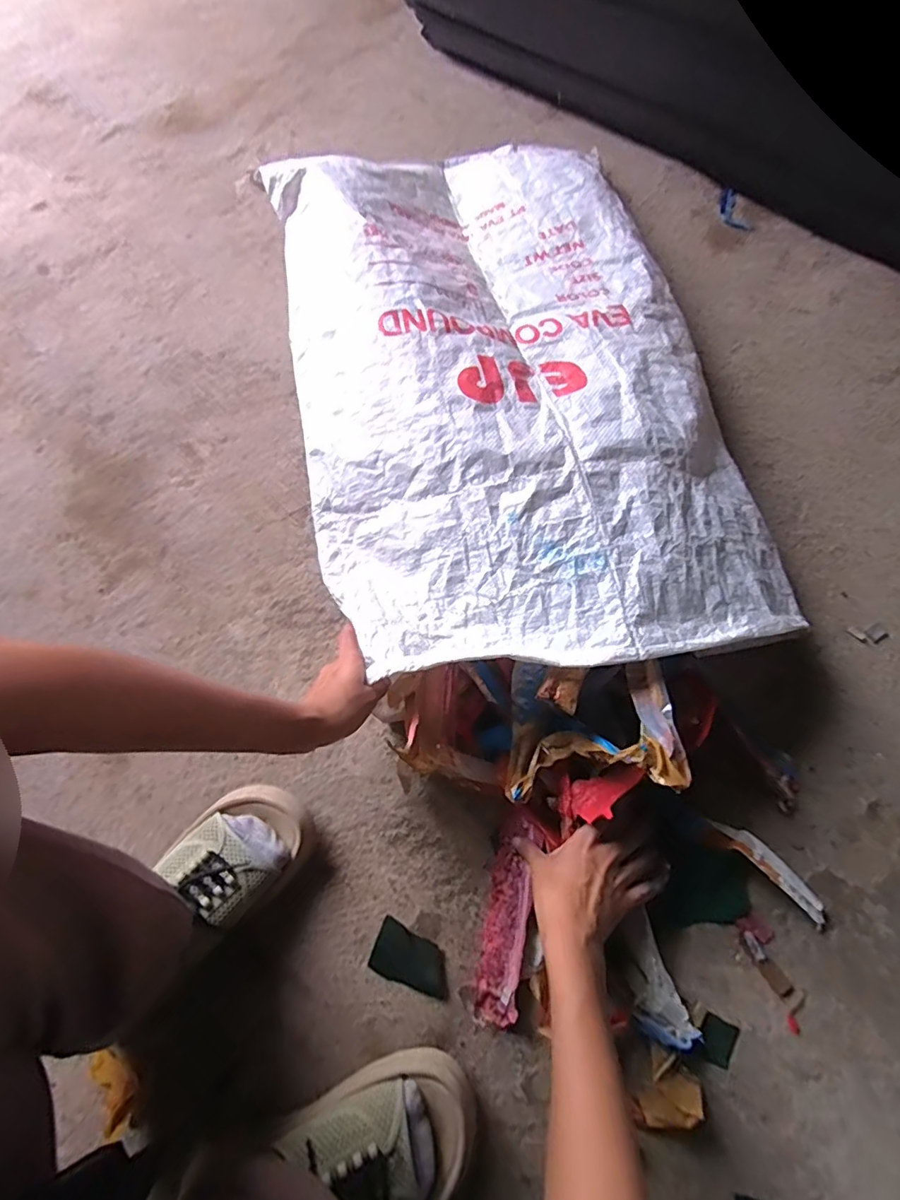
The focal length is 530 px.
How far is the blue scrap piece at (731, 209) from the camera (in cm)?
80.1
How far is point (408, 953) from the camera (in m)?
0.479
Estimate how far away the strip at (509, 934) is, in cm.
48.7
